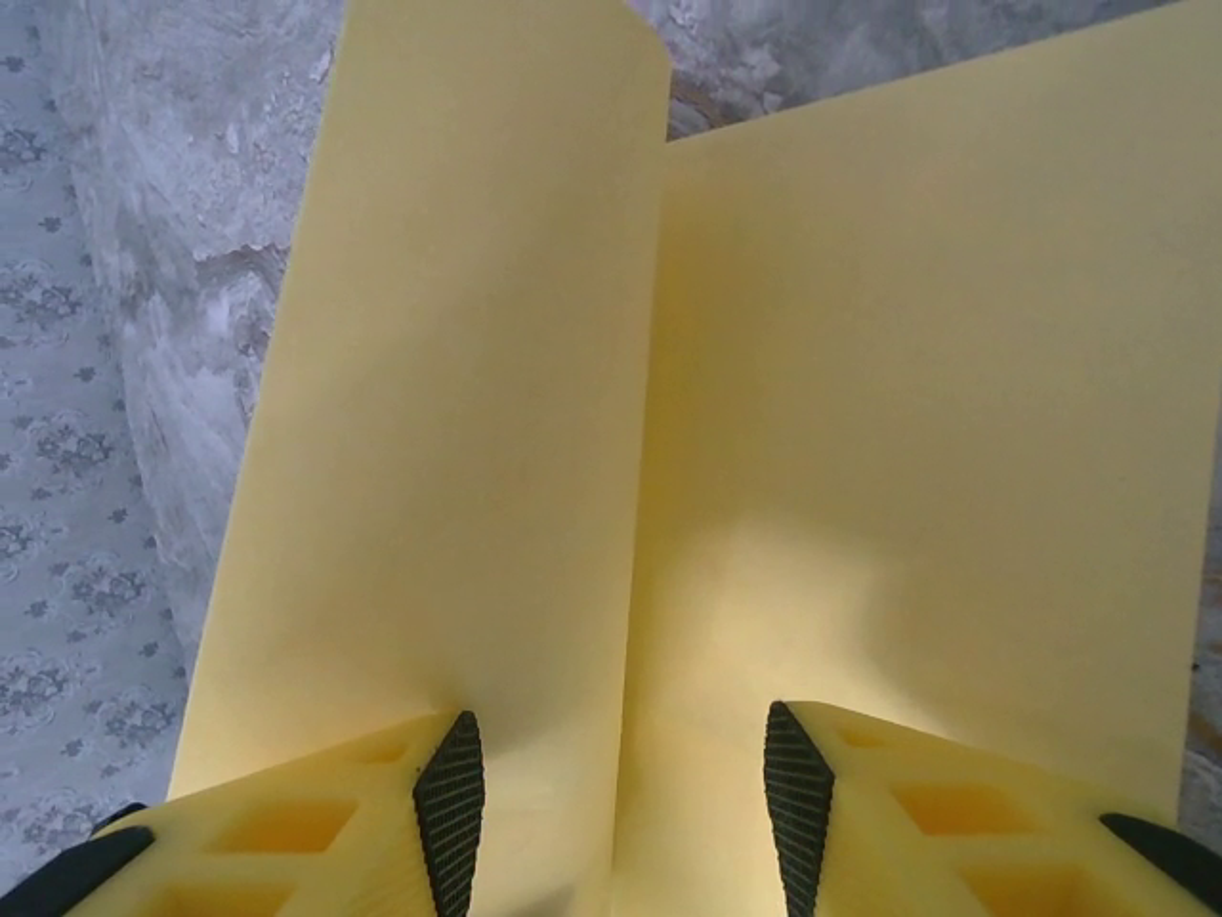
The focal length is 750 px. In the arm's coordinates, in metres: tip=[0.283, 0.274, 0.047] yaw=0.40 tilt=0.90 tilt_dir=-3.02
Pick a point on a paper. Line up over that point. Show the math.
Paper: pixel (917, 383)
Spot straight below the gripper: (772, 664)
Error right in the picture ≈ 0.019 m
Error up in the picture ≈ 0.044 m
Picture right, in the arm's axes = (cos(yaw), sin(yaw)) = (cos(0.40), sin(0.40)) = (0.921, 0.389)
Picture up, in the arm's axes = (-sin(yaw), cos(yaw)) = (-0.389, 0.921)
Move = error right × picture right + error up × picture up = 0.019 × (0.921, 0.389) + 0.044 × (-0.389, 0.921) = (0.000, 0.048) m
Goal = tip + move = (0.283, 0.274) + (0.000, 0.048) = (0.283, 0.322) m
Distance to move = √(0.000² + 0.048²) = 0.048 m
Lined up before the move (within 0.02 m)? 0.048 ≥ 0.02, so no
